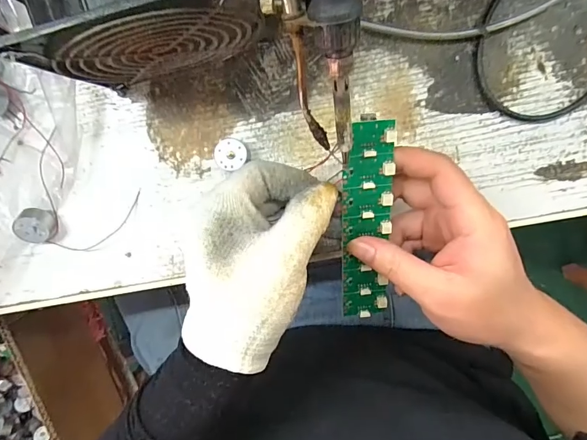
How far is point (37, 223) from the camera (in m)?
0.288
